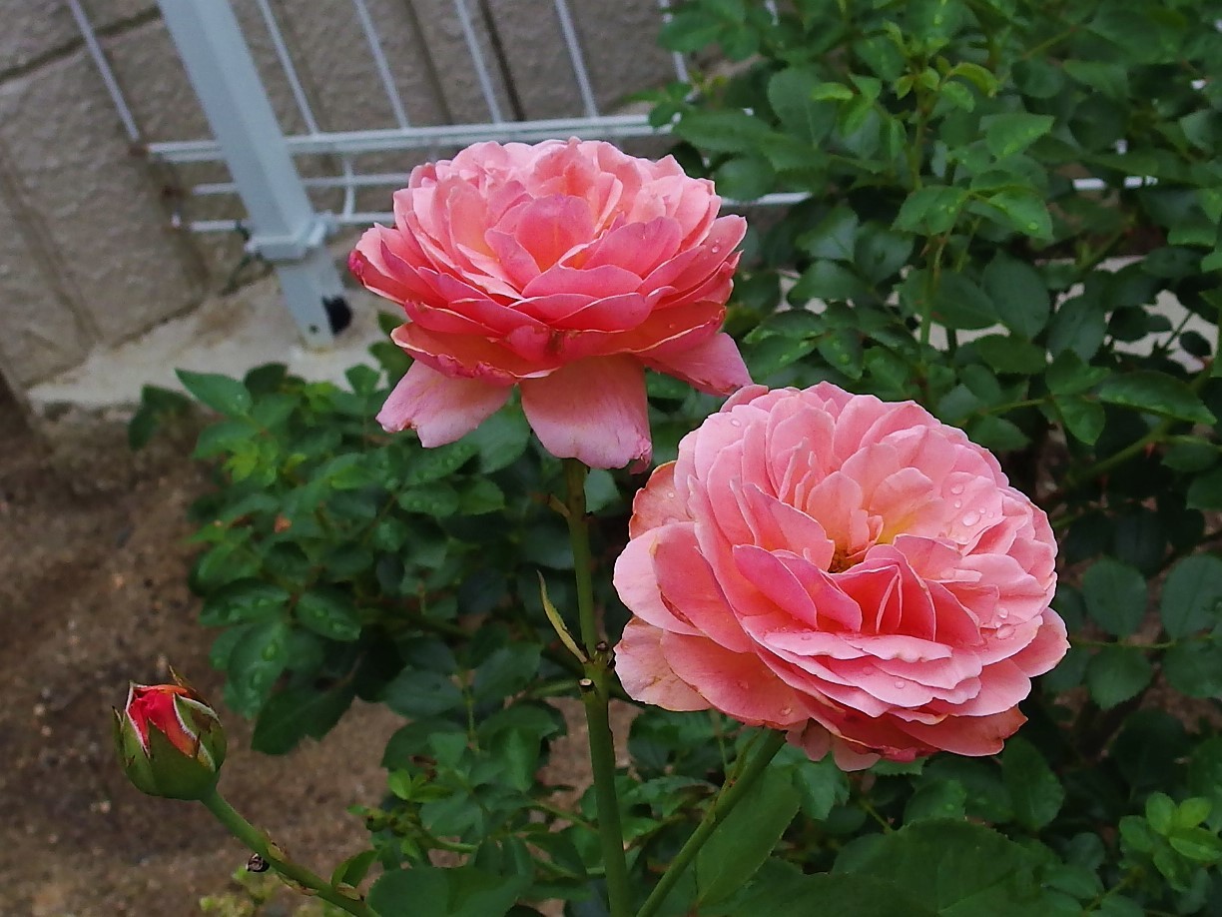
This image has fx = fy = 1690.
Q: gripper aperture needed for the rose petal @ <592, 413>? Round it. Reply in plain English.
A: About 3 cm across.
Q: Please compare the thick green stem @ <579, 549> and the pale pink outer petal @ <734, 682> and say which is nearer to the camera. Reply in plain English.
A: The pale pink outer petal is closer to the camera.
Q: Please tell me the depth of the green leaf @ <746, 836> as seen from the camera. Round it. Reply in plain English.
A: Roughly 41 cm from the viewpoint.
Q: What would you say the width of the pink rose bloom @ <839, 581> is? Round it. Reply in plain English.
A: Around 9 cm across.
